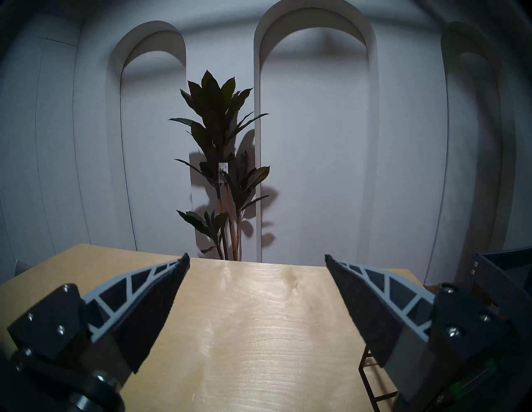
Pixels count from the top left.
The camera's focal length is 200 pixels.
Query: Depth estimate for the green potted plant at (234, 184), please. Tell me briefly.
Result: Around 52.8 in.
